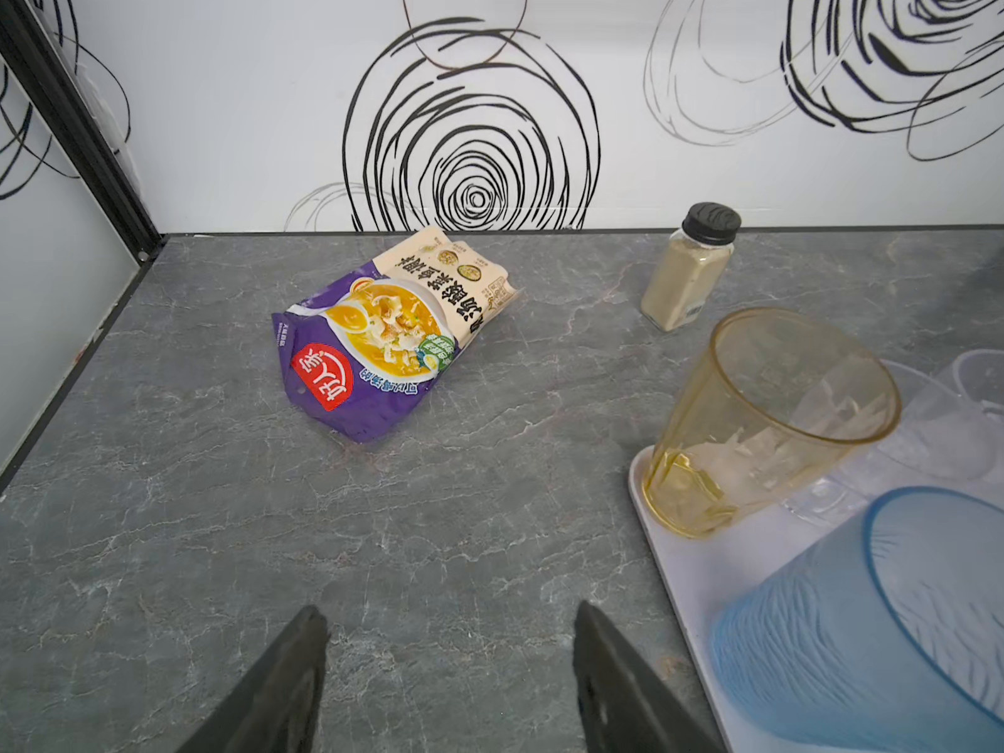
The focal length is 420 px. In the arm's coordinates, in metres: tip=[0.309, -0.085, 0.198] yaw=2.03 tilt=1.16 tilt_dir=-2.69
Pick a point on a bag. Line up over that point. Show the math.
Bag: at (380, 339)
Spot straight below the gripper: (442, 709)
Error right in the picture ≈ -0.059 m
Error up in the picture ≈ 0.262 m
Picture right, in the arm's axes = (cos(yaw), sin(yaw)) = (cos(2.03), sin(2.03)) = (-0.443, 0.896)
Picture up, in the arm's axes = (-sin(yaw), cos(yaw)) = (-0.896, -0.443)
Move = error right × picture right + error up × picture up = -0.059 × (-0.443, 0.896) + 0.262 × (-0.896, -0.443) = (-0.209, -0.169) m
New position = tip + move = (0.309, -0.085) + (-0.209, -0.169) = (0.100, -0.254) m
Length of the move = √((-0.209)² + (-0.169)²) = 0.269 m
Lined up to begin with (within 0.02 m)? 0.269 ≥ 0.02, so no
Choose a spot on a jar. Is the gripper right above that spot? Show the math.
Jar: at (691, 273)
Spot straight below the gripper: (442, 709)
Error right in the picture ≈ 0.219 m
Error up in the picture ≈ 0.285 m
Picture right, in the arm's axes = (cos(yaw), sin(yaw)) = (cos(2.03), sin(2.03)) = (-0.443, 0.896)
Picture up, in the arm's axes = (-sin(yaw), cos(yaw)) = (-0.896, -0.443)
Move = error right × picture right + error up × picture up = 0.219 × (-0.443, 0.896) + 0.285 × (-0.896, -0.443) = (-0.352, 0.070) m
New position = tip + move = (0.309, -0.085) + (-0.352, 0.070) = (-0.043, -0.015) m
Length of the move = √((-0.352)² + 0.070²) = 0.359 m
Lined up (within 0.02 m)? 0.359 ≥ 0.02, so no
